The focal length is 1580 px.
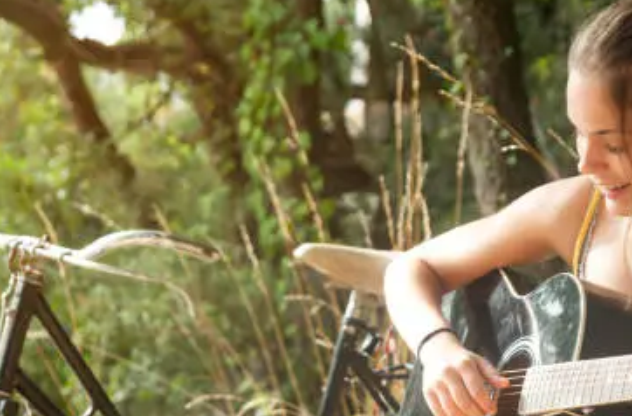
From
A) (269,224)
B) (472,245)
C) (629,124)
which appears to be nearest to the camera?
(629,124)

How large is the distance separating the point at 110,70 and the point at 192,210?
692 millimetres

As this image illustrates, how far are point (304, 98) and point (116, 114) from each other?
104 inches

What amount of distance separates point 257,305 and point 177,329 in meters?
0.33

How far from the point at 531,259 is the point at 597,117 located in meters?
0.43

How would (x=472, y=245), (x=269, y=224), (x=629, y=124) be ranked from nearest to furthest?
(x=629, y=124)
(x=472, y=245)
(x=269, y=224)

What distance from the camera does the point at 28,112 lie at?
23.1 feet

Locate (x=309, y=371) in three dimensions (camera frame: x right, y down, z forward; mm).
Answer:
(-24, 638, 6168)

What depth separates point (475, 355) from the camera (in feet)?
7.18

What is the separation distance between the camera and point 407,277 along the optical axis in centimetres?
243

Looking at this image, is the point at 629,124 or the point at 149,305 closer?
the point at 629,124

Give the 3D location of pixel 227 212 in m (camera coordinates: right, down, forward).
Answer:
(-0.36, 0.02, 6.39)

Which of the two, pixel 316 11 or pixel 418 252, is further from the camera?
pixel 316 11

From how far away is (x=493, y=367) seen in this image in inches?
86.1

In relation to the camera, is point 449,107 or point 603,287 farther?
point 449,107

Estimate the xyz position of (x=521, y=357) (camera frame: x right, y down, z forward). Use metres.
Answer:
(0.29, 0.21, 2.21)

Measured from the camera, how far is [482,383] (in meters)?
2.14

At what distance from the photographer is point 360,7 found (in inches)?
267

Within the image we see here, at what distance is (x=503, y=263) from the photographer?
7.84 ft

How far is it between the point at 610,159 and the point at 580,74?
121 mm

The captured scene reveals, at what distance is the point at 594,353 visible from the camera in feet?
6.54

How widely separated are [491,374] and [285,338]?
423cm

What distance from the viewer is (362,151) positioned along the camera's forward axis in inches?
261
